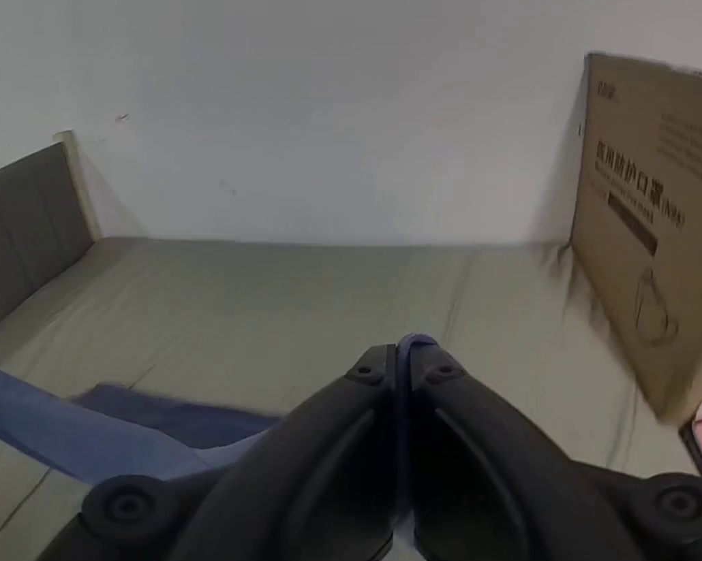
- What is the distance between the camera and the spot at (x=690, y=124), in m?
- From where the picture was taken, the spot at (x=690, y=124) is about 0.358 m away.
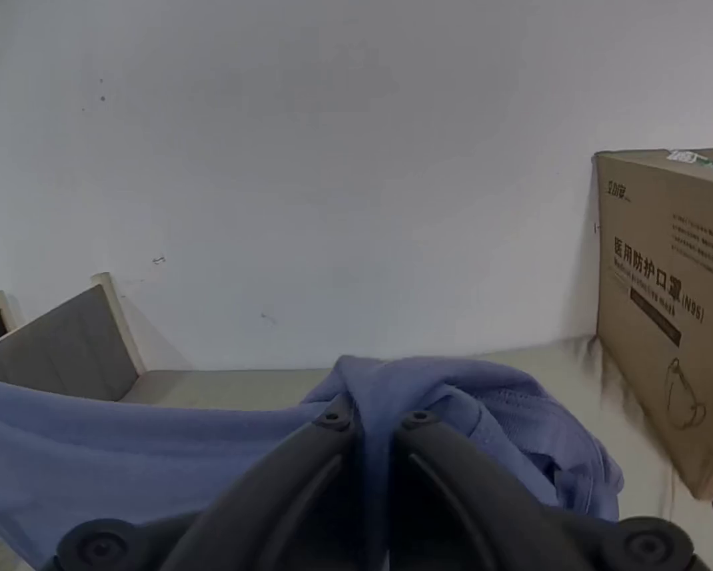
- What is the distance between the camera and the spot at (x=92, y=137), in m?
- From where the picture was taken, the spot at (x=92, y=137) is about 0.975 m away.
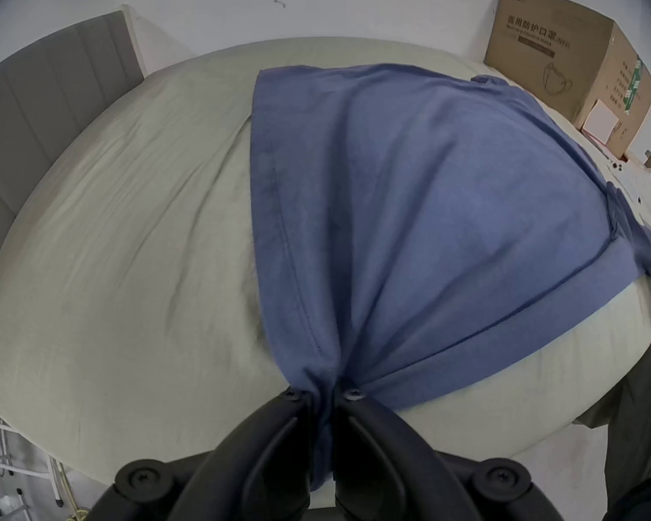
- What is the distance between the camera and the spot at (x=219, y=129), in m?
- From where the picture was taken, the spot at (x=219, y=129) is about 0.227 m away.
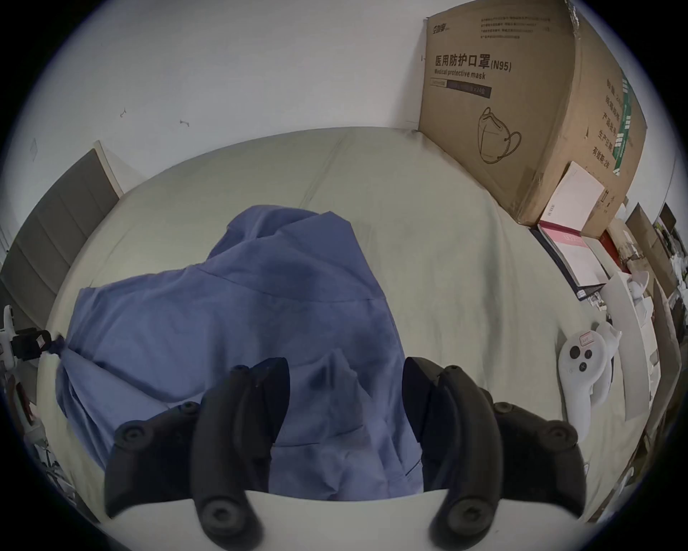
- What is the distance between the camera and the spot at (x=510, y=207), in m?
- From where the picture was taken, the spot at (x=510, y=207) is about 0.295 m away.
